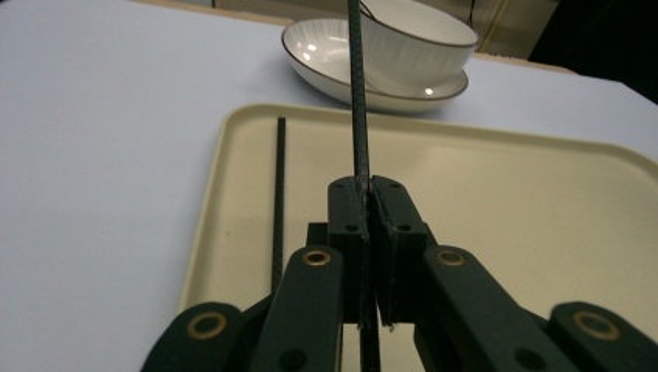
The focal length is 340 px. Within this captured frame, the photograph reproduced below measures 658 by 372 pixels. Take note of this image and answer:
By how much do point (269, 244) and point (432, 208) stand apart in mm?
107

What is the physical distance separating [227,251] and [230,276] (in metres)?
0.014

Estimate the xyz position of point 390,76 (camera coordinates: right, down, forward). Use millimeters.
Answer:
(50, -90, 277)

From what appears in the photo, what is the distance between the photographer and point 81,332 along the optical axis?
126 millimetres

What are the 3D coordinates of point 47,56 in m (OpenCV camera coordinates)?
(-0.222, -0.102, 0.263)

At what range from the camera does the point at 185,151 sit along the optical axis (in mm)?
212

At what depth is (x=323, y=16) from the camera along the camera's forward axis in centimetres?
139.4

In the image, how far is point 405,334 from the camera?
0.473 feet

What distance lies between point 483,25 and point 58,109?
165.2cm

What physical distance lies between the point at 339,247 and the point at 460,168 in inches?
8.08

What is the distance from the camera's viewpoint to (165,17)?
37.1 cm

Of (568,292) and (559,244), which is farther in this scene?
(559,244)

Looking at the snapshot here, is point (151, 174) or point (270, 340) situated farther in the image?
point (151, 174)

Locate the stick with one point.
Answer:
(357, 93)

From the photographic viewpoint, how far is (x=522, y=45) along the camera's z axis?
1.551 meters

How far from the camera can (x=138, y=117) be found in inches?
9.03

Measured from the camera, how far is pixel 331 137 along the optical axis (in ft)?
0.820

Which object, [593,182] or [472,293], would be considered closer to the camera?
[472,293]
